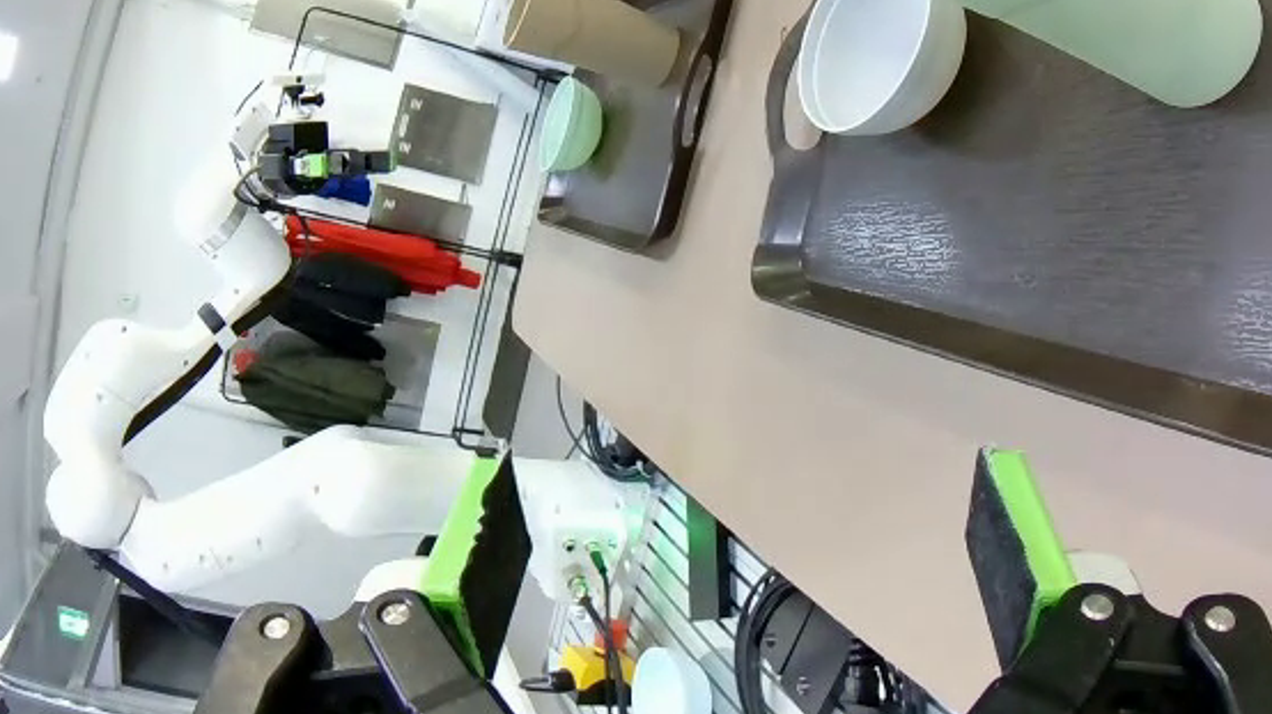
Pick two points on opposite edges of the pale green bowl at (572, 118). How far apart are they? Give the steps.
True size ≈ 10.3 cm
Edges: (557, 172), (587, 84)
Apparent size = √((587 − 557)² + (172 − 84)²) = 93 px
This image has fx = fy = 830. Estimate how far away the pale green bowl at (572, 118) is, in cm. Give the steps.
Depth = focal length × true size ÷ apparent size = 830 × 10.3 ÷ 93 = 91.9 cm
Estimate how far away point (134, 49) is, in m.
3.348
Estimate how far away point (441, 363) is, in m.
4.385
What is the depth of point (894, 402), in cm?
43.3
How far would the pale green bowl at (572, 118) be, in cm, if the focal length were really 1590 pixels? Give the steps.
Depth = focal length × true size ÷ apparent size = 1590 × 10.3 ÷ 93 = 176.1 cm
